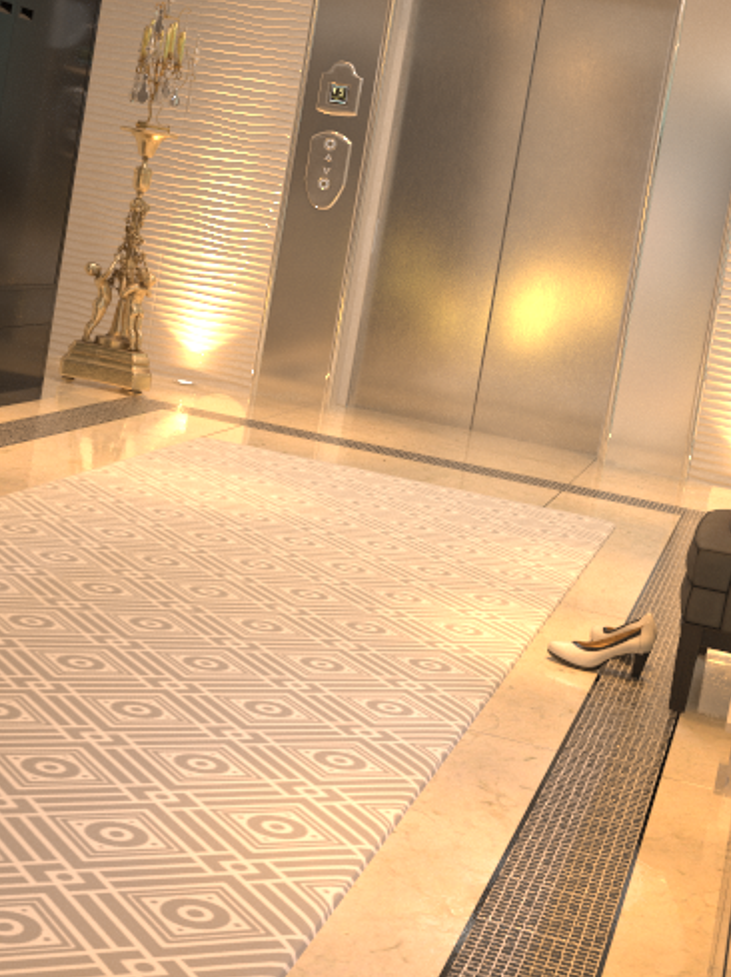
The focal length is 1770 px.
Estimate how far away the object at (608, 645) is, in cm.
403.8
